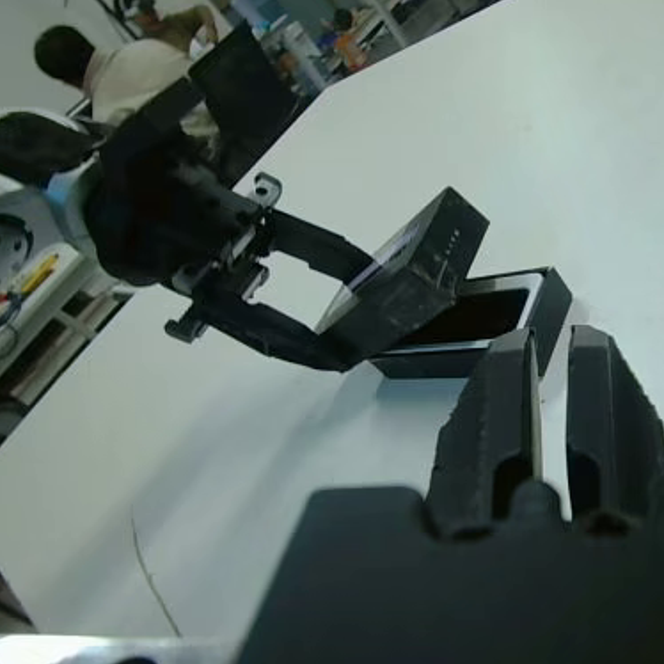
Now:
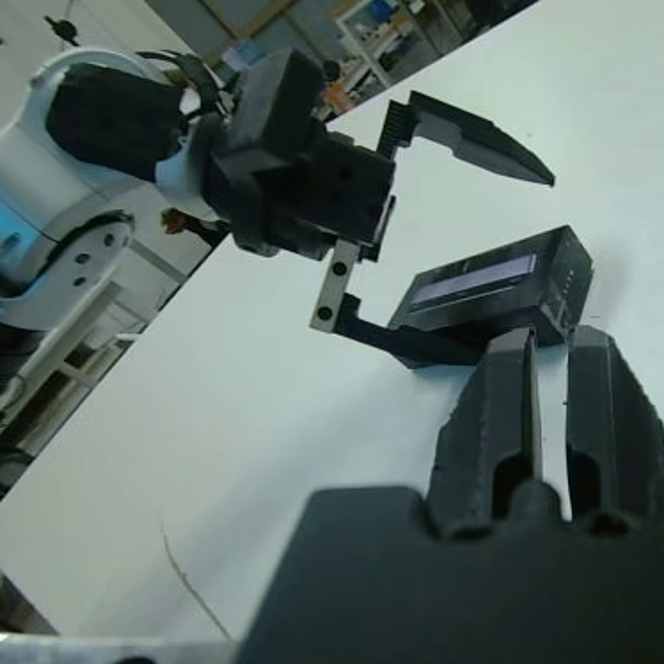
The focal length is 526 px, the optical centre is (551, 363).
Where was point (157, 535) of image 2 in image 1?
[122, 528]
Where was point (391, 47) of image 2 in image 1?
out of view
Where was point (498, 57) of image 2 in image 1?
[504, 33]
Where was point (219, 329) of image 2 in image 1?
hidden
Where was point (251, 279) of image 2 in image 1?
hidden
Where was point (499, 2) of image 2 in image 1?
out of view
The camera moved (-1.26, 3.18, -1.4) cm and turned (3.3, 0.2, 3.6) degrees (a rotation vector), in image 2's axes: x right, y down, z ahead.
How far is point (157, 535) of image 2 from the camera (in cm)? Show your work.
Match in image 1: (122, 528)
Lens distortion: small
Corrected for the turn = (122, 528) rotated by (-3.3, -0.2, -3.6) degrees = (122, 590)
Disparity in y = 590 - 535 = 55 px
Pixels from centre = 590 - 363 = 227 px
Depth = (focal length · move down - pixels from centre · move ahead) / disparity = (526 · 3.18 - 227 · (-1.4)) / 55 = (1672.68 - (-317.8)) / 55 = 1990.48 / 55 = 36.2 cm
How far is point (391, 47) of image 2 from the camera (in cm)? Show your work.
Match in image 1: out of view, so can't triangulate
Estimated depth ≈ 384.6 cm
